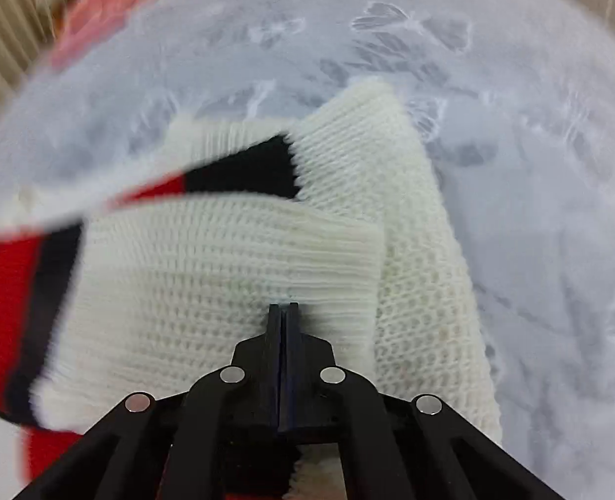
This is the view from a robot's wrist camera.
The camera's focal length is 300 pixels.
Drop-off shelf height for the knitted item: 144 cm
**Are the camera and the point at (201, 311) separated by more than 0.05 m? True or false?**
True

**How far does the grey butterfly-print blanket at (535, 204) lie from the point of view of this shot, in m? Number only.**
0.145

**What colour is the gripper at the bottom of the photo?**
Black

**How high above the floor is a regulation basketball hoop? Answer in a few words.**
10 feet (about 3.05 metres)

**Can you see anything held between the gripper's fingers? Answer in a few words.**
No, nothing visible

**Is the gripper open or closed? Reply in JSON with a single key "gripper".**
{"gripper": "closed"}

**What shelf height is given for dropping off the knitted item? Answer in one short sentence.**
The shelf height given is 144 cm.

